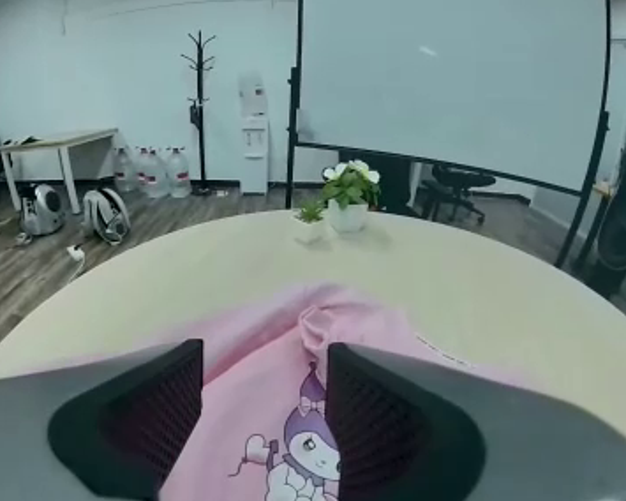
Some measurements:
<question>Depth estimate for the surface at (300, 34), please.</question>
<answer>That's 84.3 centimetres.</answer>
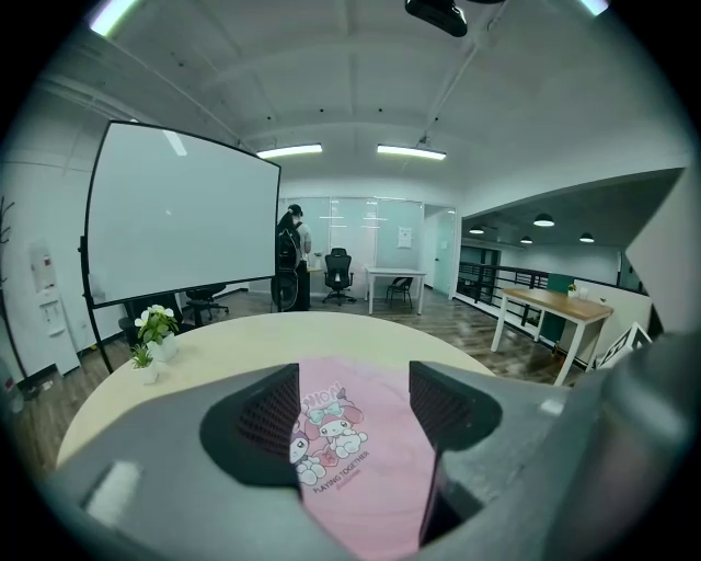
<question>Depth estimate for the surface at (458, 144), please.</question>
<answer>That's 248.4 centimetres.</answer>
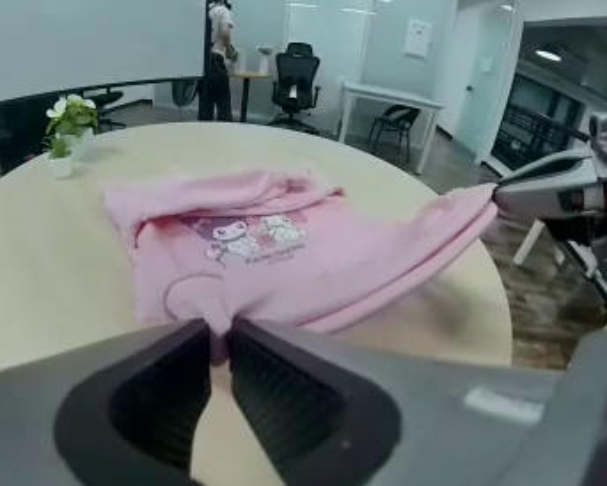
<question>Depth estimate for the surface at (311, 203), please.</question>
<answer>That's 46.7 centimetres.</answer>
